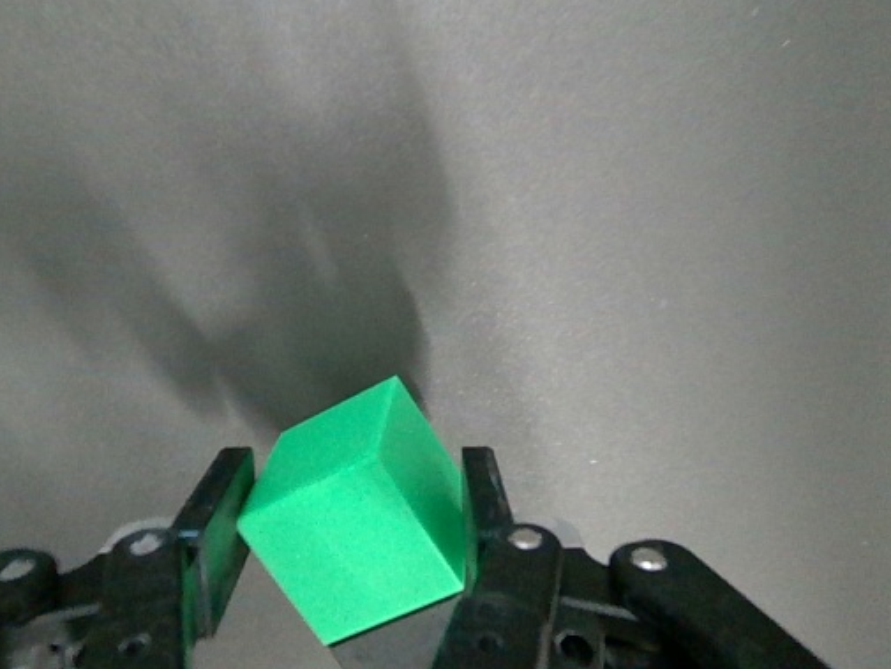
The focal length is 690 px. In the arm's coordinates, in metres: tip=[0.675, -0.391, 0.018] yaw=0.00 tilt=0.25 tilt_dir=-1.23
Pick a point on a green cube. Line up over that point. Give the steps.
Green cube: pixel (355, 511)
Going straight down, the gripper lands at: (357, 513)
Error right in the picture ≈ 0.000 m
Error up in the picture ≈ 0.021 m
Picture right, in the arm's axes = (cos(yaw), sin(yaw)) = (cos(0.00), sin(0.00)) = (1.000, 0.000)
Picture up, in the arm's axes = (-sin(yaw), cos(yaw)) = (0.000, 1.000)
Move = error right · picture right + error up · picture up = 0.000 · (1.000, 0.000) + 0.021 · (0.000, 1.000) = (0.000, 0.021) m
Goal = tip + move = (0.675, -0.391) + (0.000, 0.021) = (0.675, -0.370) m
Length of the move = √(0.000² + 0.021²) = 0.021 m
Lined up before the move (within 0.02 m)? 0.021 ≥ 0.02, so no
